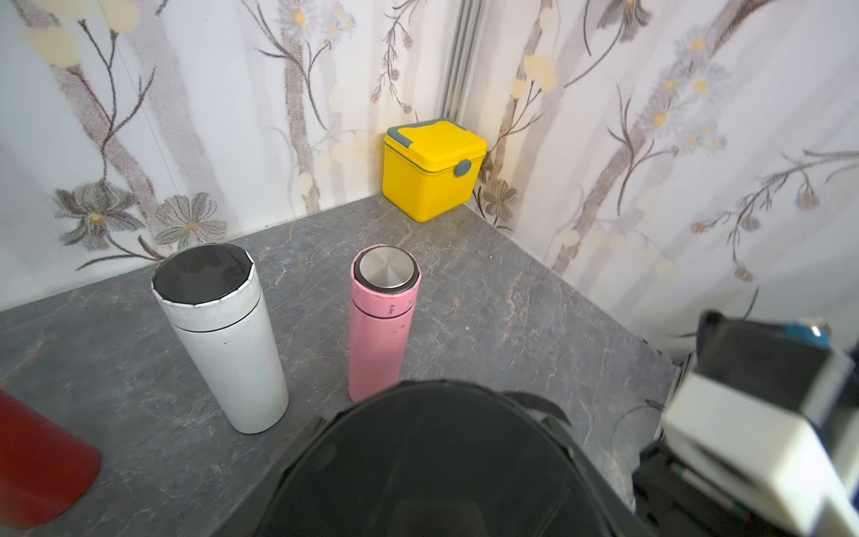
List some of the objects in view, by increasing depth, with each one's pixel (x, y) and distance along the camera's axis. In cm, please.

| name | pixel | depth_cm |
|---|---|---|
| white thermos bottle | [211, 295] | 21.1 |
| pink thermos bottle | [386, 279] | 26.1 |
| yellow plastic box | [431, 168] | 61.3 |

